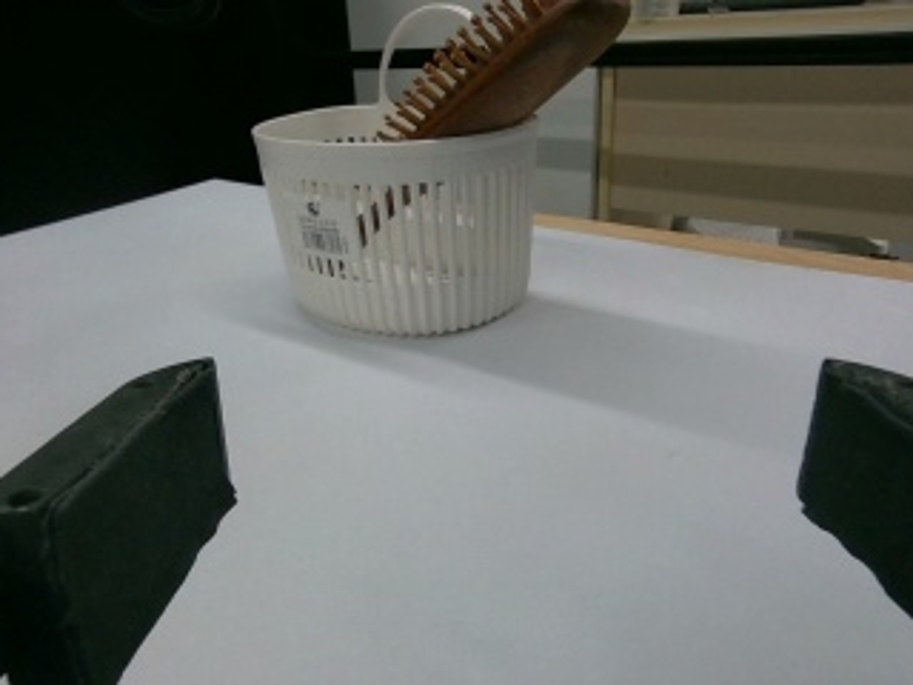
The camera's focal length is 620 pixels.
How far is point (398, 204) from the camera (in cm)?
28.8
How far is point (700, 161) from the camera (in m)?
1.36
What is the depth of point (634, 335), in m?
0.32
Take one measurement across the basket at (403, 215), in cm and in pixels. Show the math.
True span ≈ 13.4 cm
Opposite edges: (275, 209), (532, 209)
Span in pixels = 532 − 275 = 257 px
